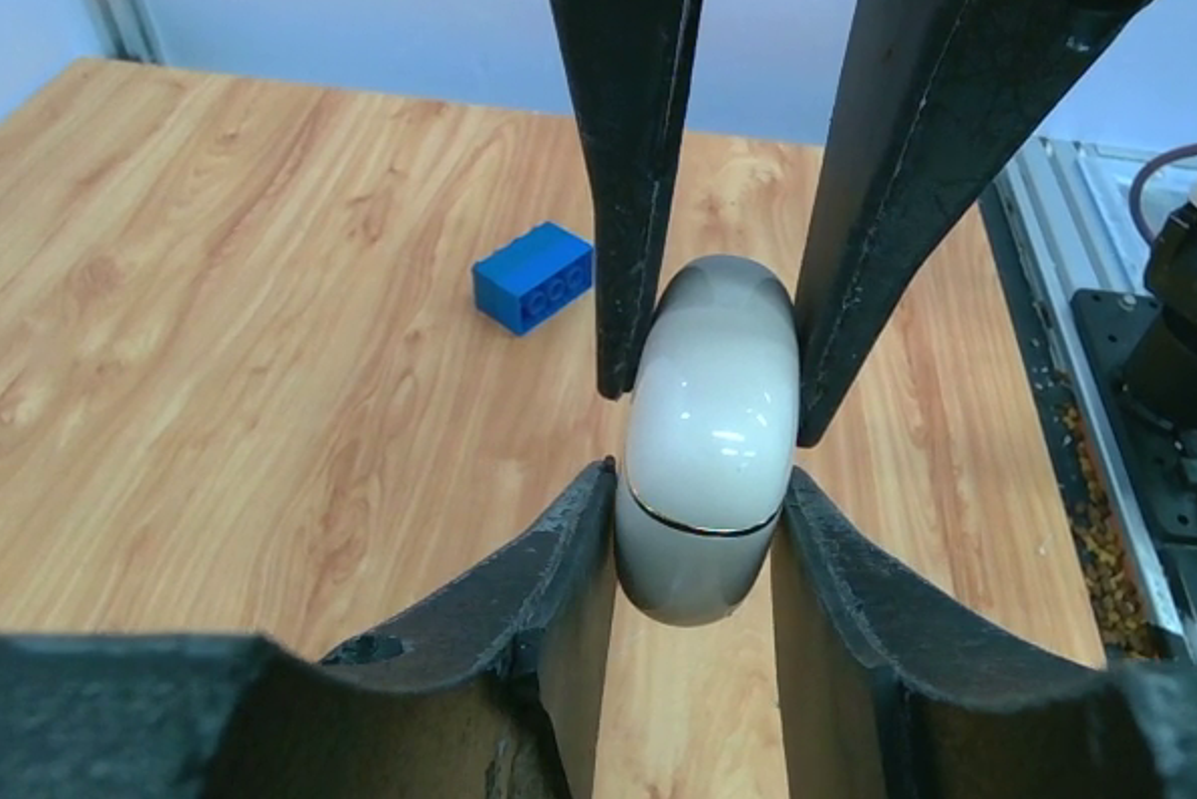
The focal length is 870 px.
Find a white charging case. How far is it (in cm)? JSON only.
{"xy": [705, 451], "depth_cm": 10.8}
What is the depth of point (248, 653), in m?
0.04
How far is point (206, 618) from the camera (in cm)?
37.4
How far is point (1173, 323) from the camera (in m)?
0.48
